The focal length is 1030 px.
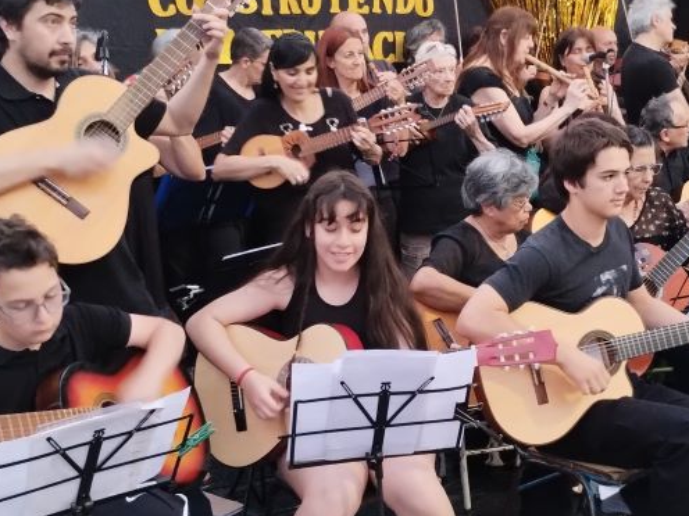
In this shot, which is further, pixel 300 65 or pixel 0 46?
pixel 300 65

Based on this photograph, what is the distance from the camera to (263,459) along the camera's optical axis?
311 centimetres

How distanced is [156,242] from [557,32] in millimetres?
5310

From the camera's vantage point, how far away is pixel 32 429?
8.57 ft

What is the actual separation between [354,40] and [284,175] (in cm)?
103

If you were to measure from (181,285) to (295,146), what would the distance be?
84cm

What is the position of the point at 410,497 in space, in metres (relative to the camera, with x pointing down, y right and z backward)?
(0.67, 0.19, -2.89)

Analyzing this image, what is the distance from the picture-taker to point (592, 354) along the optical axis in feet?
10.7

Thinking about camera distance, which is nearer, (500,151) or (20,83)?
(20,83)

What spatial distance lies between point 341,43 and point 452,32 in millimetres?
2751

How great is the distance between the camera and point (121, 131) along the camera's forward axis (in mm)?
3301

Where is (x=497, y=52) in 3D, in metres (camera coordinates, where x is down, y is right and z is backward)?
(-1.05, 0.78, -5.19)

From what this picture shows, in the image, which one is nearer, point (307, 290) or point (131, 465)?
point (131, 465)

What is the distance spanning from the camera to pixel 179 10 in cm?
571

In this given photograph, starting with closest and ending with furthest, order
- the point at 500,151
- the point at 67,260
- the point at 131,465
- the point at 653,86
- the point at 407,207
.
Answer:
1. the point at 131,465
2. the point at 67,260
3. the point at 500,151
4. the point at 407,207
5. the point at 653,86

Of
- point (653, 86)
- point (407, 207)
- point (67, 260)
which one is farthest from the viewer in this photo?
point (653, 86)

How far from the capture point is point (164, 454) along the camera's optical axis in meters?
2.51

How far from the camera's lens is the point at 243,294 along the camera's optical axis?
10.5ft

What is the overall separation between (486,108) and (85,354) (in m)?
2.53

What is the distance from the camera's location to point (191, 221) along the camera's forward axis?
4.65 metres

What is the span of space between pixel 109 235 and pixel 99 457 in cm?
101

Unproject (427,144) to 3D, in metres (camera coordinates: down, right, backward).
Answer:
(-0.51, 0.38, -4.64)

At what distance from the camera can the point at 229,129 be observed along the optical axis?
4.57 m
